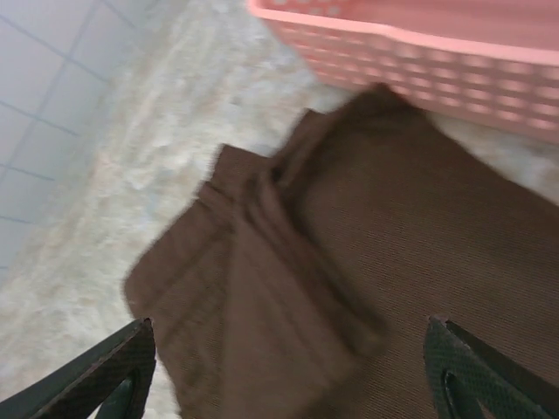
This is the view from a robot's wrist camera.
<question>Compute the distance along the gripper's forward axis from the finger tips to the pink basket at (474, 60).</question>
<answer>I'd say 0.081m.</answer>
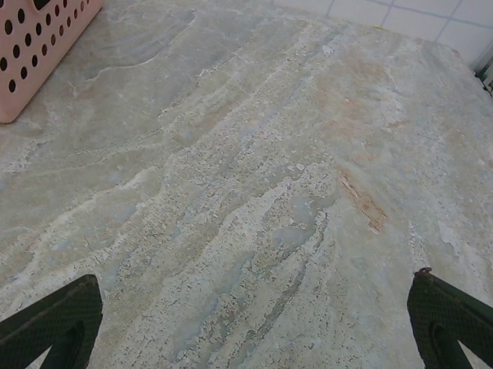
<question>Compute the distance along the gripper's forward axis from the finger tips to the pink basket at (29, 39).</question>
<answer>I'd say 0.158m.</answer>
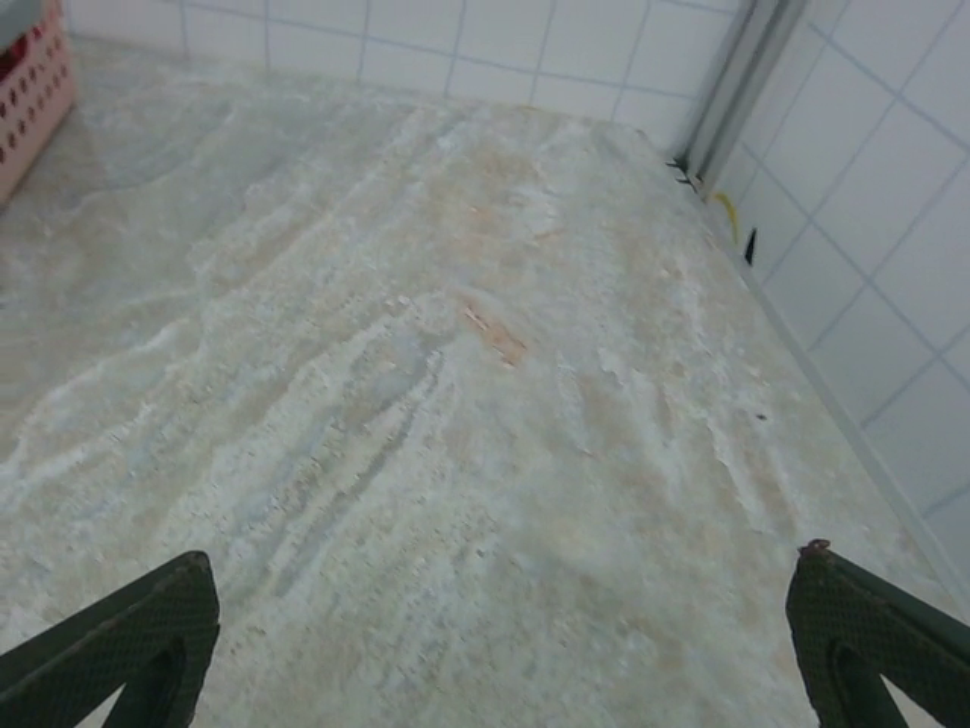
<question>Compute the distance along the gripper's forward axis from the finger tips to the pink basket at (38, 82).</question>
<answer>I'd say 0.288m.</answer>
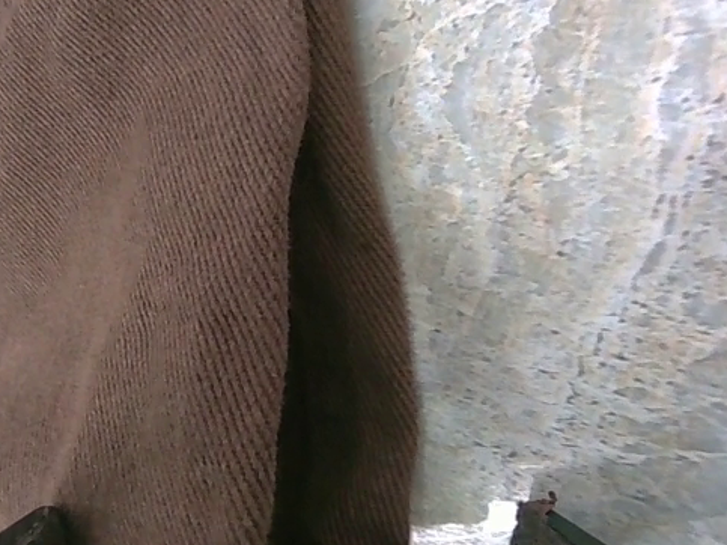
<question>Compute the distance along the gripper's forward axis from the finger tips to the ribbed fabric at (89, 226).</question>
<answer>I'd say 0.051m.</answer>
